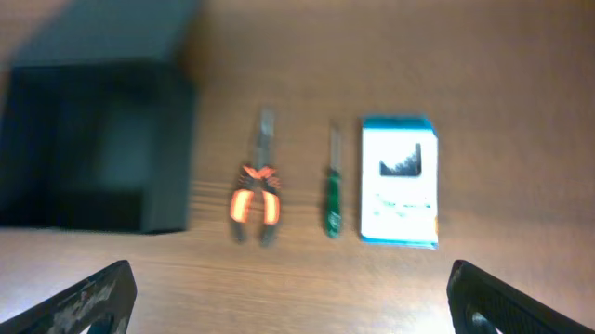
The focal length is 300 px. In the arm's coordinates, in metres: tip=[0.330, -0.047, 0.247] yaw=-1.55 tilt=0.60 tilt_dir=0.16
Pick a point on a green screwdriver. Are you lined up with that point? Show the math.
Green screwdriver: at (333, 223)
Going straight down, the gripper lands at: (317, 233)
Error right in the image ≈ 0.018 m
Error up in the image ≈ 0.012 m
Image right, in the arm's axes = (cos(yaw), sin(yaw)) = (cos(-1.55), sin(-1.55)) = (0.021, -1.000)
Image up, in the arm's axes = (-sin(yaw), cos(yaw)) = (1.000, 0.021)
Move = error right × image right + error up × image up = 0.018 × (0.021, -1.000) + 0.012 × (1.000, 0.021) = (0.012, -0.018) m
New position = tip + move = (0.330, -0.047) + (0.012, -0.018) = (0.342, -0.065) m
Length of the move = √(0.012² + (-0.018)²) = 0.022 m
Lined up (within 0.02 m)? 0.022 ≥ 0.02, so no
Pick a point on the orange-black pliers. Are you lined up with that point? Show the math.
Orange-black pliers: at (257, 175)
Going straight down, the gripper lands at: (317, 233)
Error right in the image ≈ -0.072 m
Error up in the image ≈ 0.067 m
Image right, in the arm's axes = (cos(yaw), sin(yaw)) = (cos(-1.55), sin(-1.55)) = (0.021, -1.000)
Image up, in the arm's axes = (-sin(yaw), cos(yaw)) = (1.000, 0.021)
Move = error right × image right + error up × image up = -0.072 × (0.021, -1.000) + 0.067 × (1.000, 0.021) = (0.065, 0.073) m
New position = tip + move = (0.330, -0.047) + (0.065, 0.073) = (0.395, 0.026) m
Length of the move = √(0.065² + 0.073²) = 0.098 m
Lined up (within 0.02 m)? 0.098 ≥ 0.02, so no
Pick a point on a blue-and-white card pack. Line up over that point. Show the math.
Blue-and-white card pack: at (400, 138)
Going straight down, the gripper lands at: (317, 233)
Error right in the image ≈ 0.093 m
Error up in the image ≈ 0.104 m
Image right, in the arm's axes = (cos(yaw), sin(yaw)) = (cos(-1.55), sin(-1.55)) = (0.021, -1.000)
Image up, in the arm's axes = (-sin(yaw), cos(yaw)) = (1.000, 0.021)
Move = error right × image right + error up × image up = 0.093 × (0.021, -1.000) + 0.104 × (1.000, 0.021) = (0.106, -0.091) m
New position = tip + move = (0.330, -0.047) + (0.106, -0.091) = (0.436, -0.138) m
Length of the move = √(0.106² + (-0.091)²) = 0.140 m
Lined up already (within 0.02 m)? 0.140 ≥ 0.02, so no
